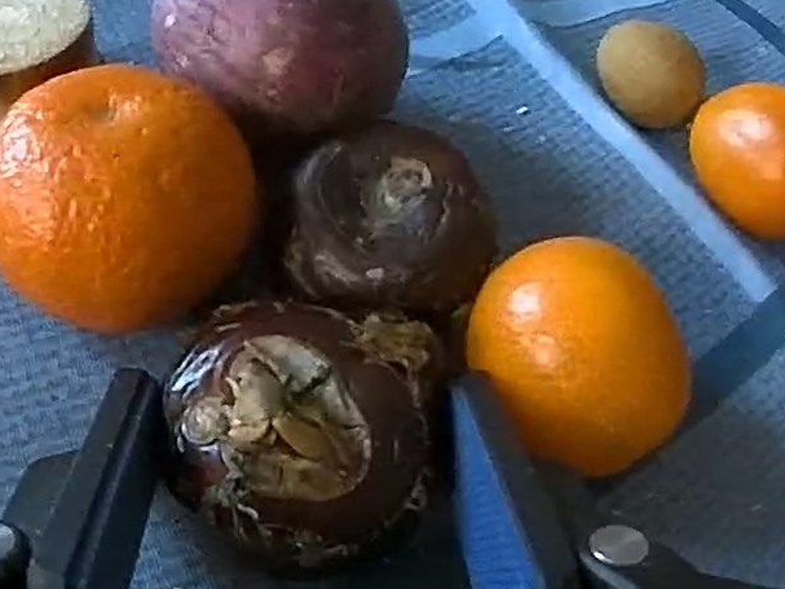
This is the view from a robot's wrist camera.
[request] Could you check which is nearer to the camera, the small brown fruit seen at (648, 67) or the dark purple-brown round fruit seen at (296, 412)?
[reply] the dark purple-brown round fruit
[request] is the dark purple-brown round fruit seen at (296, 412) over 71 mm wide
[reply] no
